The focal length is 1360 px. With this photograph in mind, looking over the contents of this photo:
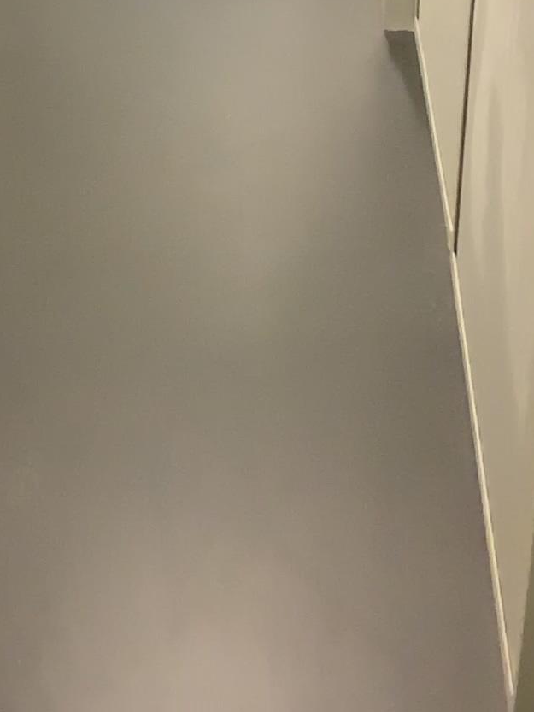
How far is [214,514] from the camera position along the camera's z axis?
204 cm

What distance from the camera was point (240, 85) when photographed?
3.08m

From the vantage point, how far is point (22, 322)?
239cm

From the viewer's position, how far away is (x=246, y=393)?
88.4 inches

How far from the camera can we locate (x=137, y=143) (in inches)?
113

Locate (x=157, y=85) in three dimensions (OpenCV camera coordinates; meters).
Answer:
(-0.25, -0.62, 3.09)

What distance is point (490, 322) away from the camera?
2.01 meters

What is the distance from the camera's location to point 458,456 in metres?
2.12

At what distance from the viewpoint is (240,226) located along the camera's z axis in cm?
262

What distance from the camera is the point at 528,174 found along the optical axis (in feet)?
5.06
